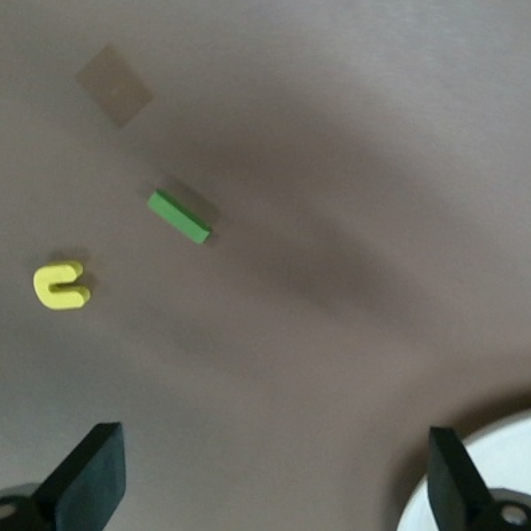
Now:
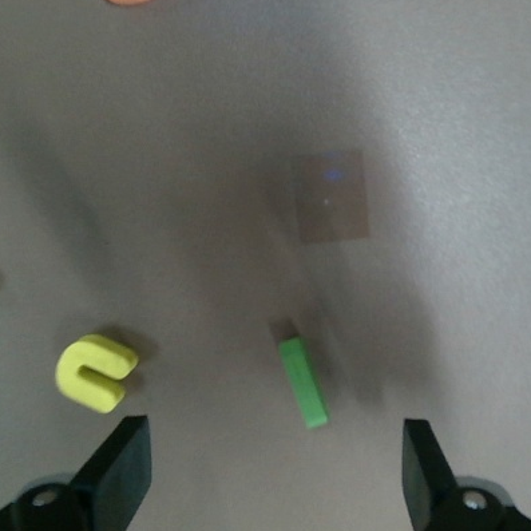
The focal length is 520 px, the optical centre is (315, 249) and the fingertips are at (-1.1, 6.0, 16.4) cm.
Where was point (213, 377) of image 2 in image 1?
[129, 248]
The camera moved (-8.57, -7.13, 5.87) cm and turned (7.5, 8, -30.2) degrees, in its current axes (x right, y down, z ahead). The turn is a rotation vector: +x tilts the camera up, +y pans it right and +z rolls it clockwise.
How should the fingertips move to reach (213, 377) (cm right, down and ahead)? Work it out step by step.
In image 1: (129, 248)
Lens distortion: small
With the camera's turn undone = (129, 248) rotated by (-7.5, -8, 30.2) degrees = (56, 197)
Disparity in y = 197 - 377 = -180 px
Pixels from centre = 197 - 249 = -52 px
Depth = (focal length * move down - pixels from centre * move ahead) / disparity = (520 * (-7.13) - (-52) * 5.87) / (-180) = (-3707.6 - (-305.24)) / (-180) = -3402.36 / (-180) = 18.9 cm
Right of the camera = (x - centre x) * depth / focal length = (213 - 315) * 18.9 / 520 = -3.7 cm
Down from the camera = (y - centre y) * depth / focal length = (377 - 249) * 18.9 / 520 = 4.7 cm
Offset = (right, down, depth) - fingertips = (-3.7, 4.7, 18.9) - (-1.1, 6.0, 16.4) = (-2.6, -1.3, 2.5) cm
Between the fingers? no
